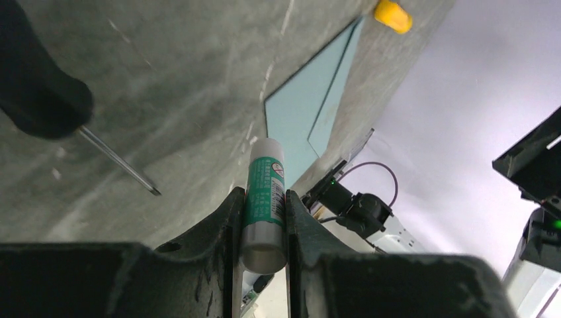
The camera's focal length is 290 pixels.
Distance of point (438,197) from the lens?
A) 26 cm
B) 144 cm
C) 81 cm
D) 46 cm

C)

Distance of point (53,176) from the lens?
A) 10 cm
B) 17 cm
C) 5 cm
D) 3 cm

A)

Distance of point (475,136) from the lens?
A) 34 cm
B) 69 cm

B)

Distance of point (245,140) from the lens?
A) 9 cm
B) 2 cm
C) 19 cm
D) 4 cm

C)

Distance of point (389,199) from the lens?
A) 91 cm
B) 29 cm
C) 51 cm

A)

Distance of point (362,65) from the lens?
A) 21 cm
B) 31 cm
C) 14 cm

B)

